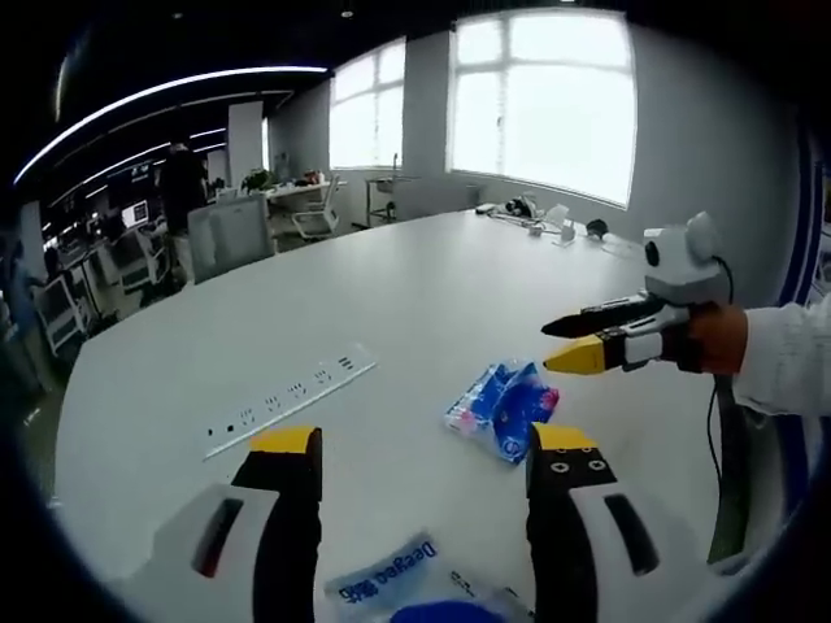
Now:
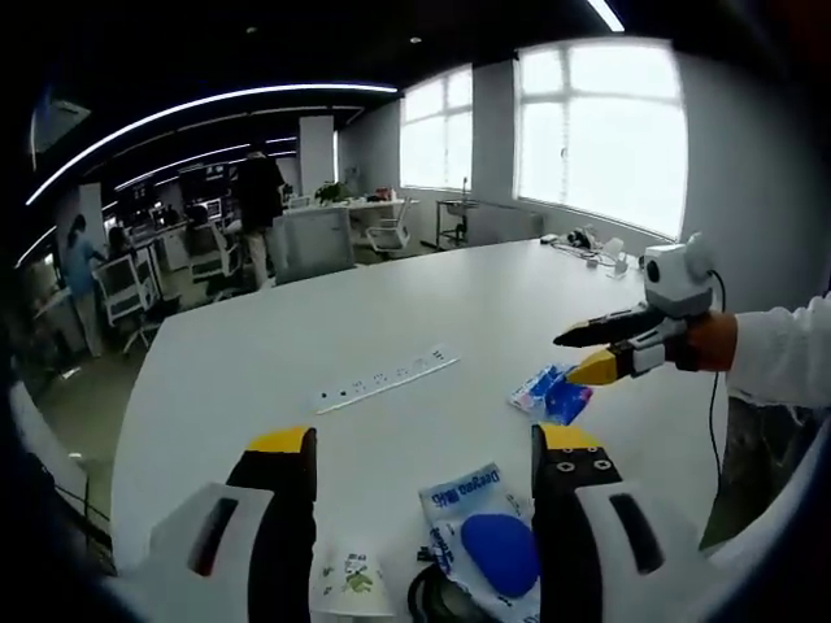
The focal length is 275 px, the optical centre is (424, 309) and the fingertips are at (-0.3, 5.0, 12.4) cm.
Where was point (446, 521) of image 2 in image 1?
[365, 617]
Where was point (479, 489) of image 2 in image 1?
[407, 572]
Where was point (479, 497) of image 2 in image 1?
[408, 582]
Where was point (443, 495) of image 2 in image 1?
[354, 588]
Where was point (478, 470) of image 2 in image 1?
[401, 548]
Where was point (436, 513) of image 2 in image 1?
[350, 609]
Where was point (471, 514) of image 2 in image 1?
[401, 607]
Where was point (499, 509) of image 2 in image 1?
[439, 595]
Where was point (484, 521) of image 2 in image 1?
[421, 610]
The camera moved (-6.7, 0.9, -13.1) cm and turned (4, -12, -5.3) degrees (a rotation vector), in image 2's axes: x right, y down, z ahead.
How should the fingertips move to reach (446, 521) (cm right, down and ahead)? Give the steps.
Same point in image 1: (365, 617)
Lens distortion: too large to triangulate
Depth: about 21.7 cm
Right of the camera: about 2.2 cm
Down from the camera: about 21.6 cm
Offset = (right, down, depth) - fingertips = (2.2, 21.6, 21.7) - (-0.3, 5.0, 12.4) = (2.5, 16.6, 9.3) cm
Would closing now pinch that exact spot? no
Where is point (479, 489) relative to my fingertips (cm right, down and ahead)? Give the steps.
Same point in image 1: (407, 572)
Lens distortion: too large to triangulate
Depth: about 25.6 cm
Right of the camera: about 6.3 cm
Down from the camera: about 20.4 cm
Offset = (right, down, depth) - fingertips = (6.3, 20.4, 25.6) - (-0.3, 5.0, 12.4) = (6.6, 15.4, 13.2) cm
Would closing now pinch that exact spot? no
